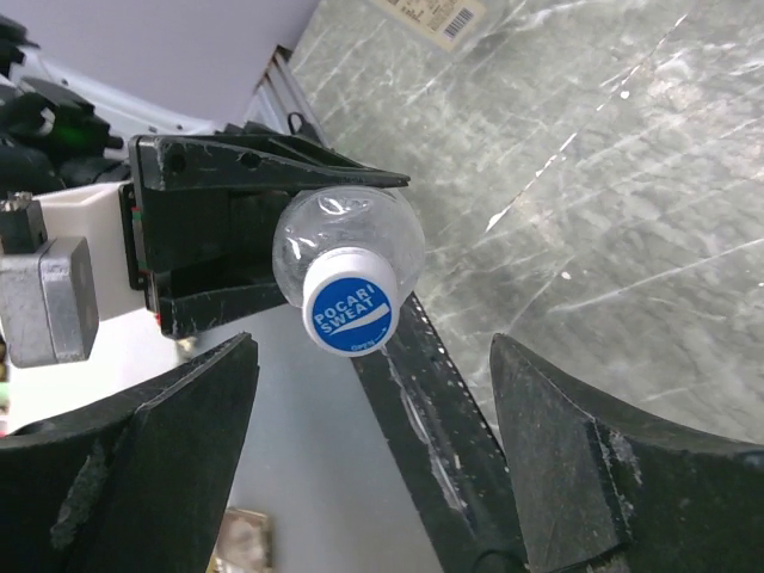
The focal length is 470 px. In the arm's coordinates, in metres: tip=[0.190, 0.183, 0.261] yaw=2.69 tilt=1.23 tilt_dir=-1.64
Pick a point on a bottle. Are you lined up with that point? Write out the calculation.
Bottle: at (340, 256)
Going straight down, the gripper lands at: (374, 342)
Error right in the picture: about -0.001 m
Error up in the picture: about 0.026 m
Picture right, in the arm's axes = (cos(yaw), sin(yaw)) = (cos(2.69), sin(2.69)) = (-0.900, 0.436)
Picture up, in the arm's axes = (-sin(yaw), cos(yaw)) = (-0.436, -0.900)
Move = error right * picture right + error up * picture up = -0.001 * (-0.900, 0.436) + 0.026 * (-0.436, -0.900) = (-0.010, -0.024) m
Goal = tip + move = (0.190, 0.183) + (-0.010, -0.024) = (0.180, 0.159) m
Distance to move = sqrt((-0.010)^2 + (-0.024)^2) = 0.026 m
Lined up (within 0.02 m)? 0.026 >= 0.02, so no
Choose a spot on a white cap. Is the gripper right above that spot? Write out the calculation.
White cap: at (351, 309)
Going straight down, the gripper lands at: (374, 342)
Error right in the picture: about 0.004 m
Error up in the picture: about 0.008 m
Picture right, in the arm's axes = (cos(yaw), sin(yaw)) = (cos(2.69), sin(2.69)) = (-0.900, 0.436)
Picture up, in the arm's axes = (-sin(yaw), cos(yaw)) = (-0.436, -0.900)
Move = error right * picture right + error up * picture up = 0.004 * (-0.900, 0.436) + 0.008 * (-0.436, -0.900) = (-0.007, -0.005) m
Goal = tip + move = (0.190, 0.183) + (-0.007, -0.005) = (0.183, 0.178) m
Distance to move = sqrt((-0.007)^2 + (-0.005)^2) = 0.009 m
Lined up (within 0.02 m)? 0.009 < 0.02, so yes
